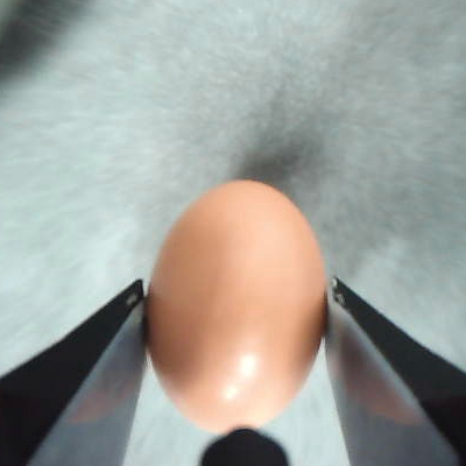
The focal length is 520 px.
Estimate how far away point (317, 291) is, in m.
0.116
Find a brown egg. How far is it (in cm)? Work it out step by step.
Location: (235, 301)
Edge pixels: (147, 306), (324, 306)
Size in pixels = 324 − 147 = 177 px
True size ≈ 3.9 cm
Distance from the camera = focal length × true size ÷ size in pixels = 520 × 3.9 ÷ 177 = 11.5 cm
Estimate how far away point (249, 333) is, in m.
0.104
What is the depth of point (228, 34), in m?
0.161
